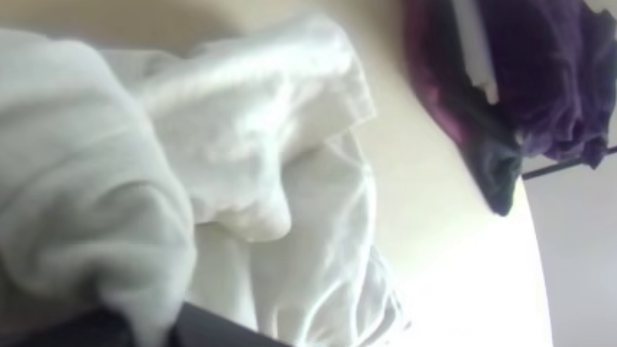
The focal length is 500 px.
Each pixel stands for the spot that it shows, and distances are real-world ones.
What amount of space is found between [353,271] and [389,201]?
0.153m

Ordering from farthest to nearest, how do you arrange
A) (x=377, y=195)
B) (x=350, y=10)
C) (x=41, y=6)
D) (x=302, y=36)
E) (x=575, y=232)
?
(x=575, y=232)
(x=350, y=10)
(x=377, y=195)
(x=302, y=36)
(x=41, y=6)

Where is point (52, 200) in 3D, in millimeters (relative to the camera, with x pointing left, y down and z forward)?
(55, 6, 97)

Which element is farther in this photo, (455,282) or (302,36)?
(455,282)

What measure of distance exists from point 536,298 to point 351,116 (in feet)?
1.679

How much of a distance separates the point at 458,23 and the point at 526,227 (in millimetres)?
324

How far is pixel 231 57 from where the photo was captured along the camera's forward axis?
223 millimetres

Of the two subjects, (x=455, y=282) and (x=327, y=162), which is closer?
(x=327, y=162)

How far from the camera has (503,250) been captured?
561 millimetres

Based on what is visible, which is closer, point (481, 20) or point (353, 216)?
point (353, 216)

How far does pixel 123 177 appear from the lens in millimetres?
106

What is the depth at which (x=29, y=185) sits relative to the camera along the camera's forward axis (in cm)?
9.6

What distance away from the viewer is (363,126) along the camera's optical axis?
1.269ft

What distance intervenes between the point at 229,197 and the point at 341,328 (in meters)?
0.096

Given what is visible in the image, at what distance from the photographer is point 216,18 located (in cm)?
30.1

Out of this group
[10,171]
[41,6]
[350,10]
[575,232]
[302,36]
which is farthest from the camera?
[575,232]

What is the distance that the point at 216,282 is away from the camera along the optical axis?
200 mm

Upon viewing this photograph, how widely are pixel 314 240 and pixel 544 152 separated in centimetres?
44.9

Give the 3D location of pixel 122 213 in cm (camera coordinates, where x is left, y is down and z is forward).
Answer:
(4.0, 0.9, 10.3)

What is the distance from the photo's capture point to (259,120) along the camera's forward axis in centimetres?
22.3

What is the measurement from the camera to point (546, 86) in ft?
1.350

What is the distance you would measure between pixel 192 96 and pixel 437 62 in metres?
0.331

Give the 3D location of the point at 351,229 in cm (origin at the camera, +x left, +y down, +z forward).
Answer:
(-2.2, 2.7, 24.9)
